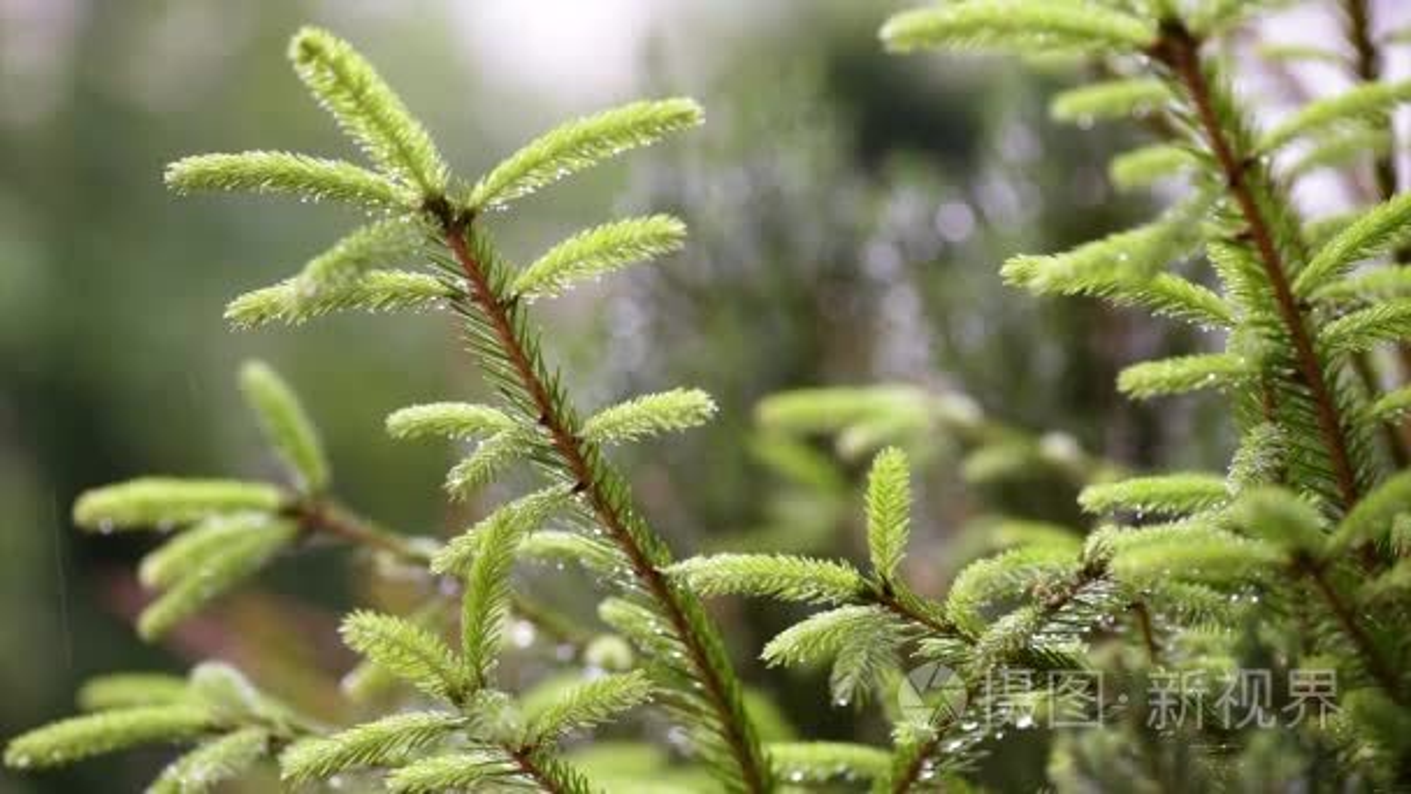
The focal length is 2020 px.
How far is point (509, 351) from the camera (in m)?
0.46
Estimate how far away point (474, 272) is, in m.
0.45
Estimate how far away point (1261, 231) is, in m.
0.43
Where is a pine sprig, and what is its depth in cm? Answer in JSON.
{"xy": [286, 177], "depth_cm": 43.5}
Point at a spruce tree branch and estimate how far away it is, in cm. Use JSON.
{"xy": [1263, 242], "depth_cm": 43.4}
